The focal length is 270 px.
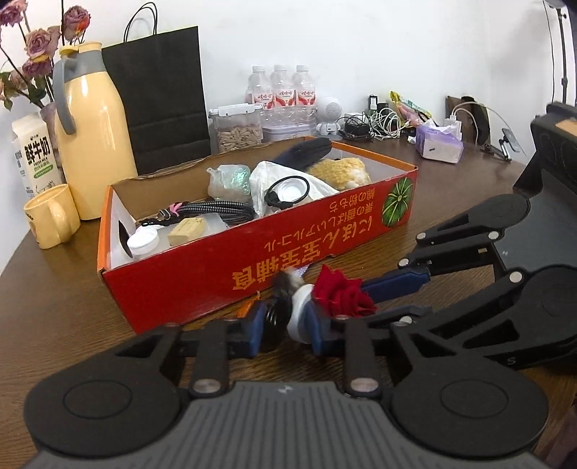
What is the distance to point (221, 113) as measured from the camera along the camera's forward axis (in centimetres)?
50.8

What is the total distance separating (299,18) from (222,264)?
75.6 centimetres

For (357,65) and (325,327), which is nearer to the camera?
(325,327)

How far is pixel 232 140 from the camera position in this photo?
0.553 m

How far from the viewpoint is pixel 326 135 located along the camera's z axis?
74.0 centimetres

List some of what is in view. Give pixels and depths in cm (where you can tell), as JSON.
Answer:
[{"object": "red box", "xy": [224, 273], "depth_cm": 19.1}, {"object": "braided cable", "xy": [215, 208]}]

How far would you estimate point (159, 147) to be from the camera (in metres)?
0.503

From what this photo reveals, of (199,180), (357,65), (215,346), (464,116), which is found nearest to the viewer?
(215,346)

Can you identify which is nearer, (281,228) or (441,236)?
(441,236)

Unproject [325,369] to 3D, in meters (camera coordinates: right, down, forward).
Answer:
(0.025, 0.084, 0.161)

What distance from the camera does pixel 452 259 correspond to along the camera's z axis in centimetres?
14.6

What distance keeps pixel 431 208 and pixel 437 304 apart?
19.4 cm

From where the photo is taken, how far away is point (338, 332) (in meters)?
0.107

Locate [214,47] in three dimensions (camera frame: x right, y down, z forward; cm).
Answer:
(-18.4, -48.6, 53.2)

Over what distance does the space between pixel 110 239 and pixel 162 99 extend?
0.413 meters

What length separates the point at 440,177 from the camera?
0.466 m

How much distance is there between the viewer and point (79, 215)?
371 millimetres

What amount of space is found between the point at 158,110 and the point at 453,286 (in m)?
0.586
